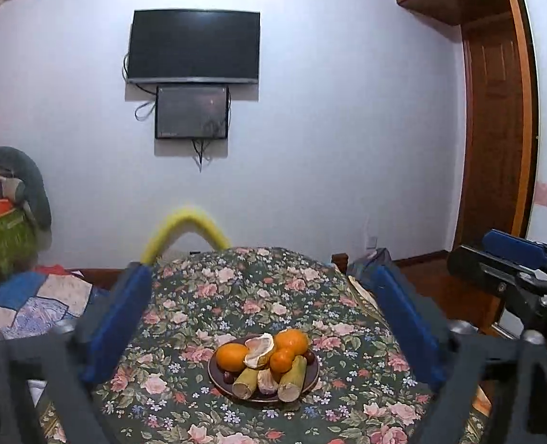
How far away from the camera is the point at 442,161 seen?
6.791 ft

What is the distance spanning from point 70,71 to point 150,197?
0.912m

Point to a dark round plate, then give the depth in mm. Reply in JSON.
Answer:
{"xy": [217, 376], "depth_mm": 455}

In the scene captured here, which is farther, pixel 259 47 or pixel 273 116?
pixel 273 116

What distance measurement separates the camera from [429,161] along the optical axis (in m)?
2.026

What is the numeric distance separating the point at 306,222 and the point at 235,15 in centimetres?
133.7

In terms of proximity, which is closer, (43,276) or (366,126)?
(43,276)

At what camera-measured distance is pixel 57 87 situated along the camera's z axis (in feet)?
4.044

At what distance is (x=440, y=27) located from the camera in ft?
5.734

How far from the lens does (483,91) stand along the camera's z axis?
1.691 metres

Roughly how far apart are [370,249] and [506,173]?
47.15 inches

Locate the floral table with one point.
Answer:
[273,440]

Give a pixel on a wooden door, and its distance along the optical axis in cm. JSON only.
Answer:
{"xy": [497, 144], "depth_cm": 166.1}

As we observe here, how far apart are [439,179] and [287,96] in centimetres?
142.1

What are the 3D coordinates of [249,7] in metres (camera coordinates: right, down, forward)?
(-0.134, -1.256, 1.394)

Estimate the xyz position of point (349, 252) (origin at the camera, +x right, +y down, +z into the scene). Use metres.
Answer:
(0.533, 0.220, 2.036)

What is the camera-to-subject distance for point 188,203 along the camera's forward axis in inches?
64.46

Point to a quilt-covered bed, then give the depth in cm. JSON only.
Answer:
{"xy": [24, 307], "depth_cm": 69.7}

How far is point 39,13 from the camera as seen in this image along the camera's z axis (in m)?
1.029

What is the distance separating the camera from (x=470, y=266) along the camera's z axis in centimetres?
13.7

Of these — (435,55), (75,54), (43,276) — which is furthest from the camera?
(435,55)
